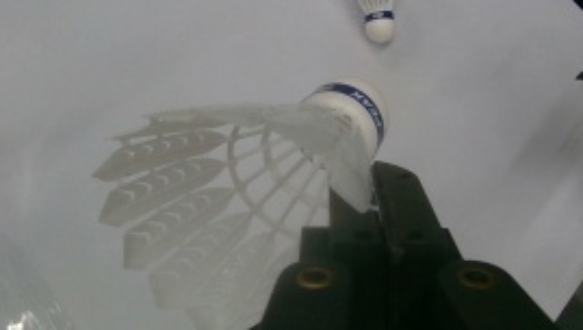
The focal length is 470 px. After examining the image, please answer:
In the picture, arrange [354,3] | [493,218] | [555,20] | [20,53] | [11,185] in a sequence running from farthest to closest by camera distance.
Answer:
[555,20] > [354,3] > [493,218] > [20,53] > [11,185]

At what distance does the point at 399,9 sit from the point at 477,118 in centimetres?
12.2

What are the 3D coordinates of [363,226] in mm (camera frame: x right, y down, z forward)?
(14, 12, 88)

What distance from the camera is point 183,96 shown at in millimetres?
353

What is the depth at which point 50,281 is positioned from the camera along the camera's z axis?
0.295 m

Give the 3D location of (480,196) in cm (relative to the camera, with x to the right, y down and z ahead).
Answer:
(15.9, 2.6, 38.5)

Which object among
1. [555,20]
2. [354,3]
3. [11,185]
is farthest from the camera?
[555,20]

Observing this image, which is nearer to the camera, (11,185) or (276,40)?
(11,185)

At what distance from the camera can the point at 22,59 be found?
33.4 centimetres

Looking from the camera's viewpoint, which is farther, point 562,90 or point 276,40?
point 562,90

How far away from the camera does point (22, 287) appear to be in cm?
29.0

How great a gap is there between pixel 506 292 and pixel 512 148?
0.382m

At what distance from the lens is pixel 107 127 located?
1.093 feet

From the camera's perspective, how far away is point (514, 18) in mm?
459

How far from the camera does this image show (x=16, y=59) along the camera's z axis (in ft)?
1.092

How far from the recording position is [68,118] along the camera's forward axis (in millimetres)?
329

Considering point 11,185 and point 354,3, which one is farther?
point 354,3

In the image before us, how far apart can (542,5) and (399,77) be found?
7.97 inches

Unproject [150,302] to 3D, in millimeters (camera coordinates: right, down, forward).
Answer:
(-89, 88, 303)

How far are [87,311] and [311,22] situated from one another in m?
0.275

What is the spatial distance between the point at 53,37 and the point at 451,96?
31.9 cm

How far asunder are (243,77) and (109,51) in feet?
0.320

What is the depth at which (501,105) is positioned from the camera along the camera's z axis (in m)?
0.421
